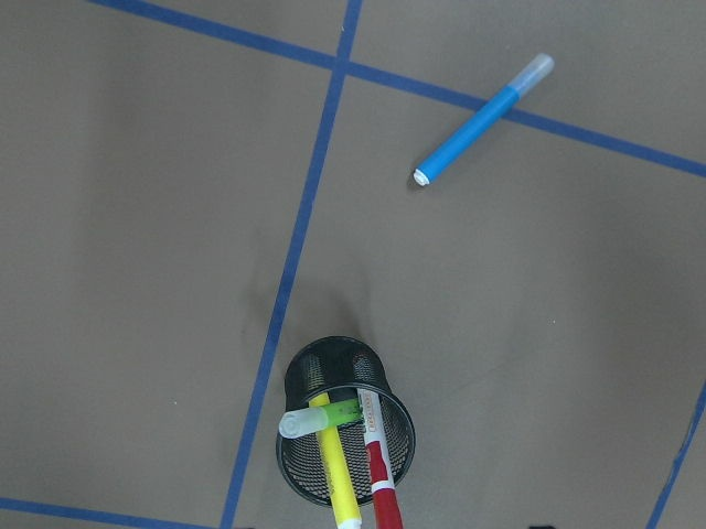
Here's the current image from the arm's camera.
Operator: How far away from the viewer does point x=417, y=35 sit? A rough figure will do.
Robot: 376 mm
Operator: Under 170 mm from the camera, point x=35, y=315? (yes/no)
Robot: no
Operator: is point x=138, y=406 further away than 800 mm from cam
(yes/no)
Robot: no
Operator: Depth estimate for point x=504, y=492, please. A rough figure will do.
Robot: 460 mm
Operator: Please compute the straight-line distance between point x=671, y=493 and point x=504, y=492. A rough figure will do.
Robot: 167 mm
